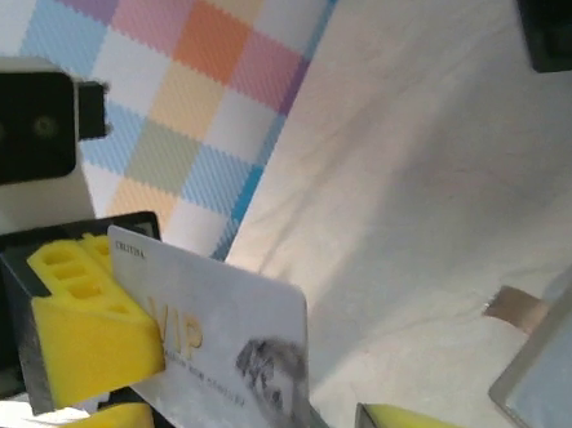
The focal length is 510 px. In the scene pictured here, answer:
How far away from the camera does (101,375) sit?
0.14 metres

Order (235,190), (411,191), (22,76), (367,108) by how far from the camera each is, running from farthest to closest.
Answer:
(235,190) → (367,108) → (411,191) → (22,76)

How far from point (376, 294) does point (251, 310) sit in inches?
13.21

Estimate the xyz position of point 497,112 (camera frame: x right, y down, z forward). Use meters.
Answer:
(0.154, -0.073, 0.385)

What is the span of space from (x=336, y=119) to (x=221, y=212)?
269mm

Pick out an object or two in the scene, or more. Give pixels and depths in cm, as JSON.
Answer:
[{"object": "whitish credit card", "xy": [229, 346], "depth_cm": 11.0}]

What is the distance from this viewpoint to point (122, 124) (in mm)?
685

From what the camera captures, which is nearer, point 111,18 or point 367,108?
point 367,108

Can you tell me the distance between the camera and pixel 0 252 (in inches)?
6.87

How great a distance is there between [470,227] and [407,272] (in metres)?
0.06

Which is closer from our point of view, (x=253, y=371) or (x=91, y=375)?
(x=253, y=371)

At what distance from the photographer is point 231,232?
79.2cm

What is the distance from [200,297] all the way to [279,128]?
0.68 meters

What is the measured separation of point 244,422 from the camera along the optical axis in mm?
110

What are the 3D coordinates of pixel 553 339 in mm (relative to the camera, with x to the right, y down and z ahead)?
(145, 69, 282)

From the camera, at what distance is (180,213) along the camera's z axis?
751 millimetres

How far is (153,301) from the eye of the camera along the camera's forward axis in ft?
0.44

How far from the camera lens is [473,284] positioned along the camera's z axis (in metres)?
0.35
